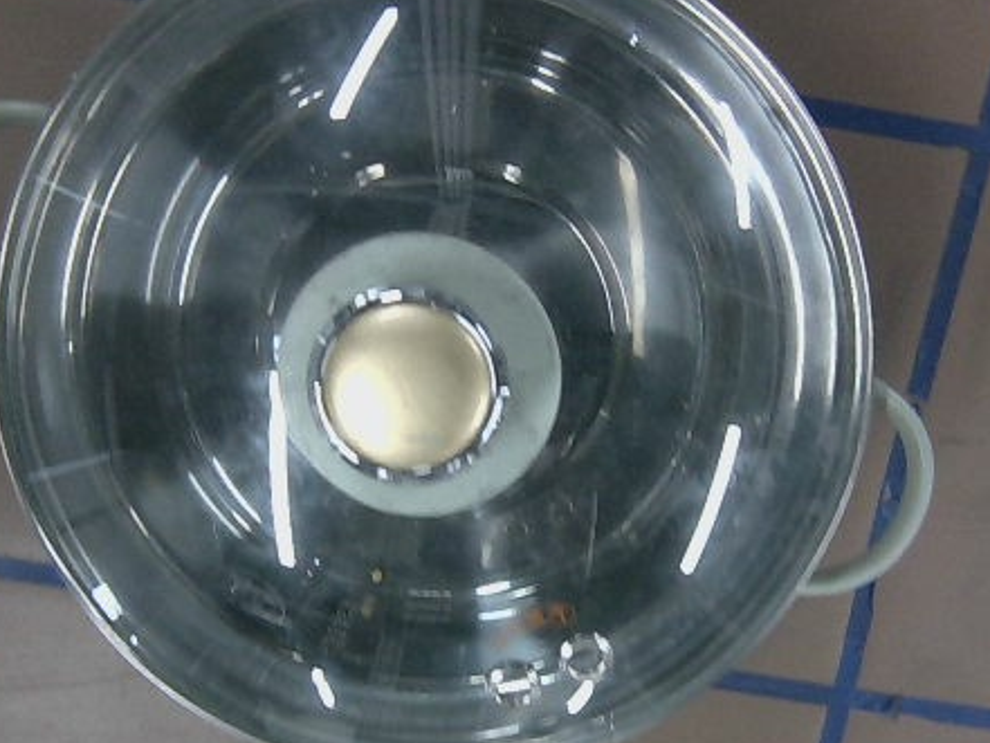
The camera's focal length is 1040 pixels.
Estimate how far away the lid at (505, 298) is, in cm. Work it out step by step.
Physical size ~ 24.1 cm
Edge pixels: (50, 551), (816, 126)
Size in pixels = sqrt((816 - 50)**2 + (551 - 126)**2) = 876 px
Depth = focal length * physical size / size in pixels = 1040 * 24.1 / 876 = 28.6 cm
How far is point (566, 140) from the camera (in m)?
0.304
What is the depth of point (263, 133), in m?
0.292
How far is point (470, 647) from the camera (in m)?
0.314
